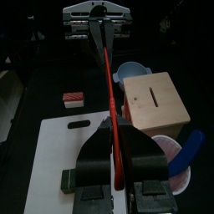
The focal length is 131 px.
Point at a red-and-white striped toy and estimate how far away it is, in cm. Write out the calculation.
Pixel: (73, 98)
Edges: (64, 101), (84, 98)
Size in pixels = √((84 - 64)² + (101 - 98)²) = 20 px
Physical size ≈ 7.5 cm
Depth = focal length × physical size / size in pixels = 131 × 7.5 / 20 = 49.1 cm
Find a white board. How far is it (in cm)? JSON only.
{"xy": [54, 150], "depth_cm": 41.4}
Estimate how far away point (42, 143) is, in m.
0.428
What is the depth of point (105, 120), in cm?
12.2
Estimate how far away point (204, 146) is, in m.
0.419
